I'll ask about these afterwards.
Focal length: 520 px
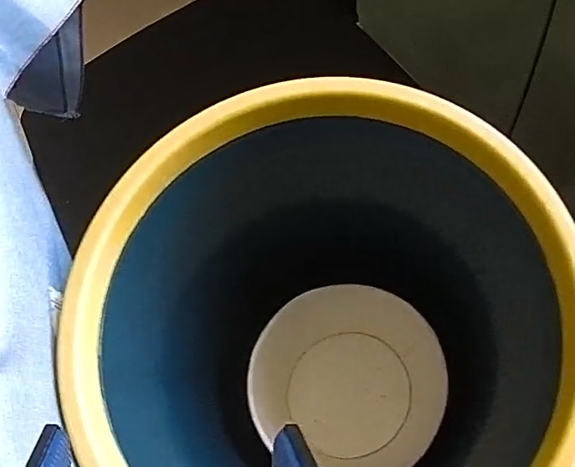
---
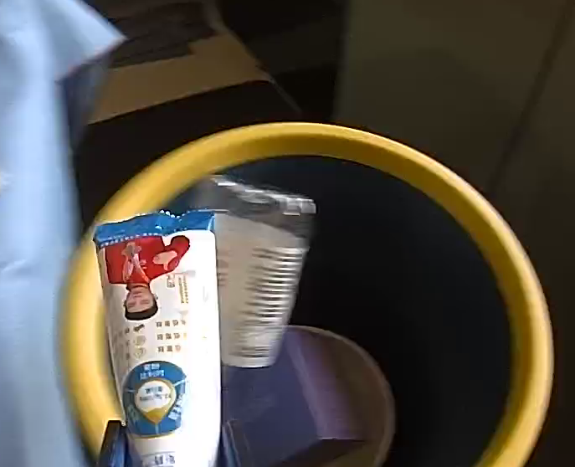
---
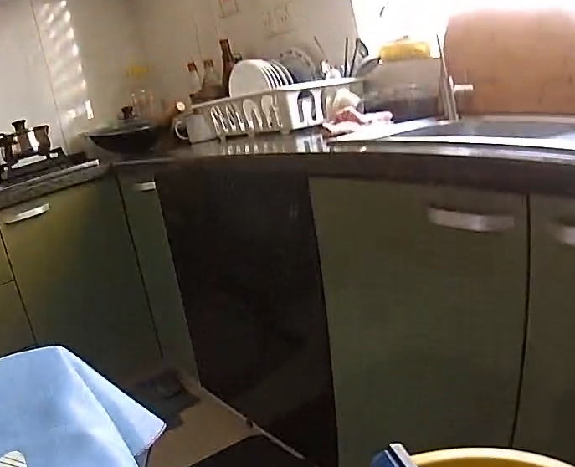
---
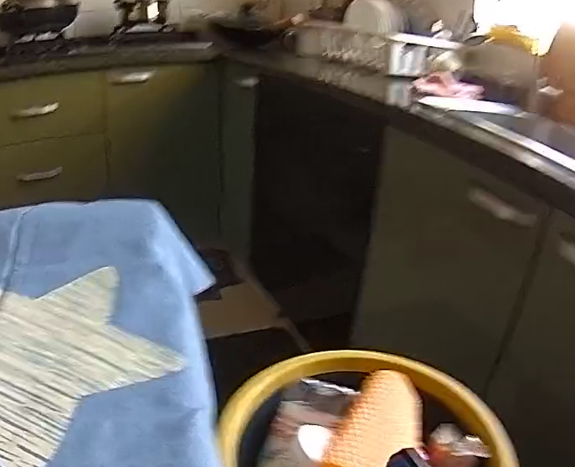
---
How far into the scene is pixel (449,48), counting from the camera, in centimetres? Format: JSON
{"answer_cm": 131}

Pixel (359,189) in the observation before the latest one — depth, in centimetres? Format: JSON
{"answer_cm": 78}

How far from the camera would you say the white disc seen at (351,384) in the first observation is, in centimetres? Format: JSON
{"answer_cm": 32}

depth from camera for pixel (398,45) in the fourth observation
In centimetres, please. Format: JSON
{"answer_cm": 125}

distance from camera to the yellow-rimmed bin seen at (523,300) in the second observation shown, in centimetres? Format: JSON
{"answer_cm": 24}

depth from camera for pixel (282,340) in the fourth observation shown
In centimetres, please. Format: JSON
{"answer_cm": 149}

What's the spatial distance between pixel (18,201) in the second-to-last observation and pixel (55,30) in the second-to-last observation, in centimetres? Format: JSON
{"answer_cm": 91}

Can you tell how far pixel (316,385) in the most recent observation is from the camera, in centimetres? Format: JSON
{"answer_cm": 41}

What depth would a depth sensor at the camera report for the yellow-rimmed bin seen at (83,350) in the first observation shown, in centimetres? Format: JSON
{"answer_cm": 20}

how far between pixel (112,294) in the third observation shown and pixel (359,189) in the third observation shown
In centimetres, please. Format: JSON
{"answer_cm": 105}

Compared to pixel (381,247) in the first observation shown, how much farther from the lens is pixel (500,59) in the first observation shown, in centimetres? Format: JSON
{"answer_cm": 33}

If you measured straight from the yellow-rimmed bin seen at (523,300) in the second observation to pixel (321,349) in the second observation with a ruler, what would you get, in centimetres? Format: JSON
{"answer_cm": 13}

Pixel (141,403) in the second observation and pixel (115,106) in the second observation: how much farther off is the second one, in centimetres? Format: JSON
{"answer_cm": 120}

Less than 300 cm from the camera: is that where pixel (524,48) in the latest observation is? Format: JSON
{"answer": true}

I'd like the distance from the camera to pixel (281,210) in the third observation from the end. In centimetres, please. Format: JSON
{"answer_cm": 26}

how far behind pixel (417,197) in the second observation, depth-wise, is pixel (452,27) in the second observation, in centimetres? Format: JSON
{"answer_cm": 34}

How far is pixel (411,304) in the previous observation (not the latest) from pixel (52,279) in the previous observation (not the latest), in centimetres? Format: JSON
{"answer_cm": 111}

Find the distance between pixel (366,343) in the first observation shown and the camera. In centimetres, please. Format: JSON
{"answer_cm": 33}

